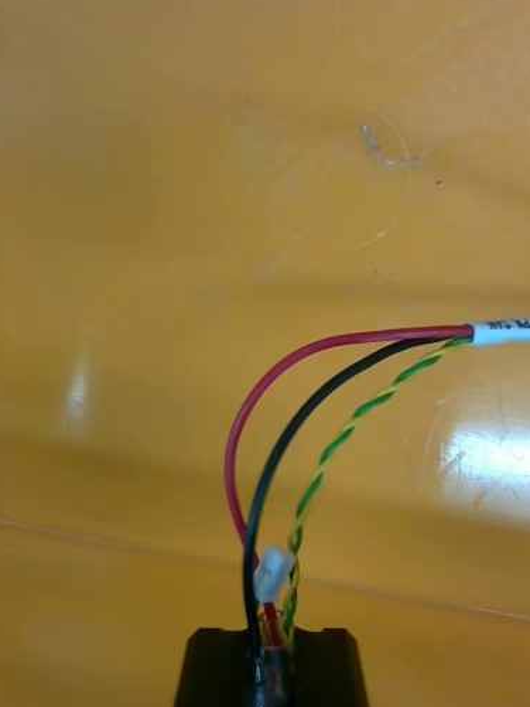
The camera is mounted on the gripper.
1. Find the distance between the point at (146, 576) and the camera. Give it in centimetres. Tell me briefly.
Around 18.5 cm.
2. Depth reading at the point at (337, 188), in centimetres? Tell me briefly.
12.4 cm from the camera.
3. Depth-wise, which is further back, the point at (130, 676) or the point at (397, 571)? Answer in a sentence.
It would be the point at (397, 571).
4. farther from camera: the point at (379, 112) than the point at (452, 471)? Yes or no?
No
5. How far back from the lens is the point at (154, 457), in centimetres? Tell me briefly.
Looks like 17.0 cm.
